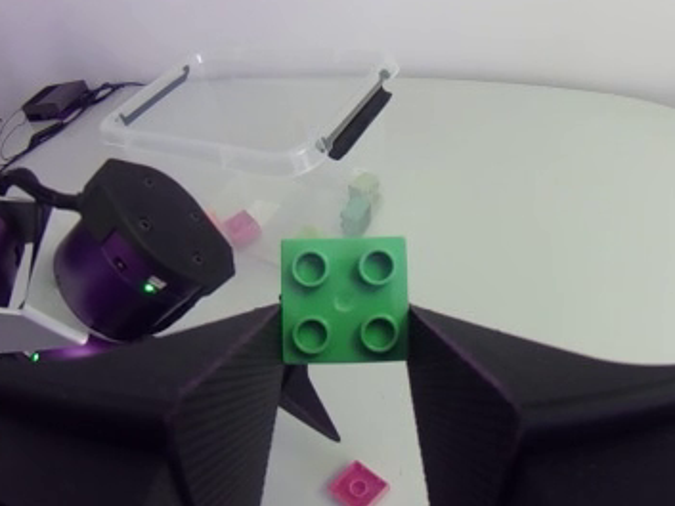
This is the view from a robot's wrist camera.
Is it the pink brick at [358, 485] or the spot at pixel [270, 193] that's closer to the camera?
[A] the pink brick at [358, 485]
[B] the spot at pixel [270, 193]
[A]
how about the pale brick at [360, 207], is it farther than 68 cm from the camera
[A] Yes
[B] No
[B]
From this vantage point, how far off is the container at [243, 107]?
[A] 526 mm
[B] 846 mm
[A]
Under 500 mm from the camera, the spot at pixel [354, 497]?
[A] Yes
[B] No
[A]
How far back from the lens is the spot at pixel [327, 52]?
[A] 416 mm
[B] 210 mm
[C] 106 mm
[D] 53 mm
[A]
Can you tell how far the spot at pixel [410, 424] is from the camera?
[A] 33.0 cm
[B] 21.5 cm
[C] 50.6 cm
[A]
